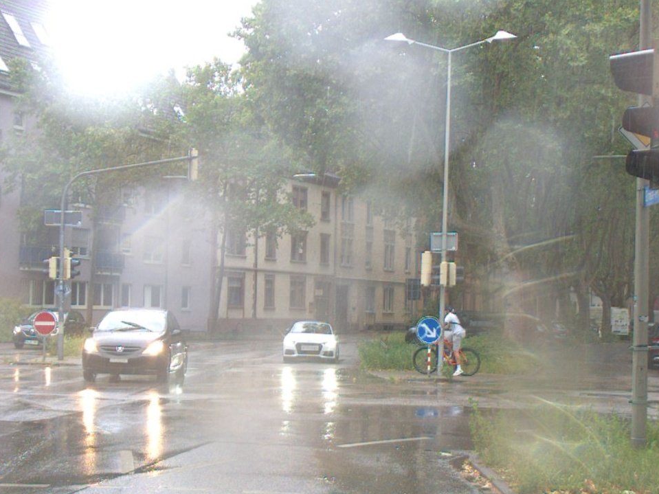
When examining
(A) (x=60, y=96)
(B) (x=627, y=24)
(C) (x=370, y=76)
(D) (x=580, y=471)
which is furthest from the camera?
(A) (x=60, y=96)

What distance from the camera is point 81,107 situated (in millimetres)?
51675

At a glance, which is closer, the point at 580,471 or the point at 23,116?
the point at 580,471

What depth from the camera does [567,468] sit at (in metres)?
9.95

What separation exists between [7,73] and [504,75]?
1233 inches

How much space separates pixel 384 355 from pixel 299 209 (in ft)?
122

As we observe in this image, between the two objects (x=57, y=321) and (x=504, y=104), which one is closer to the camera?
(x=57, y=321)

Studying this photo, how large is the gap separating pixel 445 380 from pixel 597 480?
58.5 feet

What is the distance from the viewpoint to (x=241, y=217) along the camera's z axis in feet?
231

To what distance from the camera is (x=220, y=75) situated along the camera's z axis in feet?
211

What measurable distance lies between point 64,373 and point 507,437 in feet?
68.4

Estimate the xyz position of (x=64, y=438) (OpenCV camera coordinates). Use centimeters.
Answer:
(-708, 486, 2933)

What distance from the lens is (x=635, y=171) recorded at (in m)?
7.37

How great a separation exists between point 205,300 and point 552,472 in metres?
63.2

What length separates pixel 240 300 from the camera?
249 feet

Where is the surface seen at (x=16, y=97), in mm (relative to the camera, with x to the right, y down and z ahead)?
(-16145, -7327, 57391)

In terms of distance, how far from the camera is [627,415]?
11.8 m

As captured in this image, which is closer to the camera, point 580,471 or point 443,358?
point 580,471

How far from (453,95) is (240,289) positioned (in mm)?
40717

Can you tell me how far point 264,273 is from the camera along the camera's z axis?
3084 inches

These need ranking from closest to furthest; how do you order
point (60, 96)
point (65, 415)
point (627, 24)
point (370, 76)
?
point (627, 24) → point (65, 415) → point (370, 76) → point (60, 96)

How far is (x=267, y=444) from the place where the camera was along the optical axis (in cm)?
1199

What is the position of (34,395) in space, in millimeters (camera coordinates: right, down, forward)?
(-7917, 3796, 29414)
